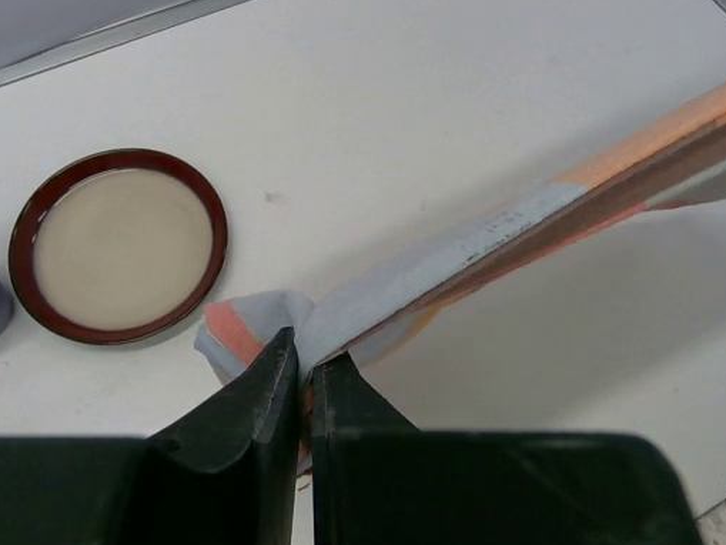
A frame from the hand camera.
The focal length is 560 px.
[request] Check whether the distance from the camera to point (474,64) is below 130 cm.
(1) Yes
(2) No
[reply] 1
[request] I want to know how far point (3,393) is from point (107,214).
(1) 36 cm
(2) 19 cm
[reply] 2
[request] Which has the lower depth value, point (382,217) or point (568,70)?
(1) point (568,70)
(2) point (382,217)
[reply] 2
